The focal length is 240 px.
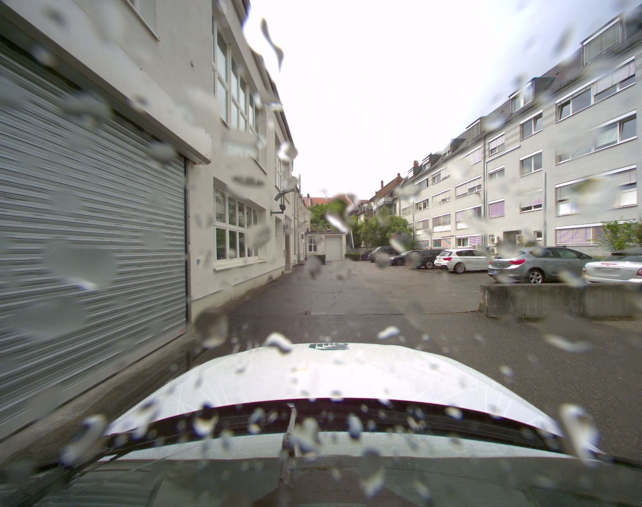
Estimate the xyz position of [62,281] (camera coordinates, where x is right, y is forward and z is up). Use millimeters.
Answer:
(-2599, 2377, -283)

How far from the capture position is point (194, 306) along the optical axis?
187 inches

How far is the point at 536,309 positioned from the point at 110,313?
7189 mm

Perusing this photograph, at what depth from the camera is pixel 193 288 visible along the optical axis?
467 cm

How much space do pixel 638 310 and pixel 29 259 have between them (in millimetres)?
9437

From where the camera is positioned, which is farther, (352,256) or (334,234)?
(334,234)

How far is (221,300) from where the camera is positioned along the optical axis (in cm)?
592

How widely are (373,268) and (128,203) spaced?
15.3m

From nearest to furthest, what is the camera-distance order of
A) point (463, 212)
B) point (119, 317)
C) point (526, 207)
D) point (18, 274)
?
1. point (18, 274)
2. point (119, 317)
3. point (526, 207)
4. point (463, 212)

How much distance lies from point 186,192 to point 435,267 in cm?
1717

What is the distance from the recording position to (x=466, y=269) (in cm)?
1511

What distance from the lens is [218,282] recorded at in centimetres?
574

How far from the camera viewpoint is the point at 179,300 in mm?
4223

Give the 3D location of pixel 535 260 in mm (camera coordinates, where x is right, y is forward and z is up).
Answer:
(7826, 8944, -293)

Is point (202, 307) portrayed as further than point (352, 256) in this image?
No

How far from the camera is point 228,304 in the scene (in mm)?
6217

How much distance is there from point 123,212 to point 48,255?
3.28 ft

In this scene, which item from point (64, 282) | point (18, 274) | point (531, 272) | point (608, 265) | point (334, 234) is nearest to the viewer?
point (18, 274)

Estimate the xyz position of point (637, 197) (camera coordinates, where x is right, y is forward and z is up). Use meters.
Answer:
(17.52, 13.51, 3.05)

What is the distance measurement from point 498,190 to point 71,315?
1131 inches

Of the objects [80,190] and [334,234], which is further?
[334,234]

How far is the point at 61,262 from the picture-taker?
235 centimetres

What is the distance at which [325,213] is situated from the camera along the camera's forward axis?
6333 centimetres
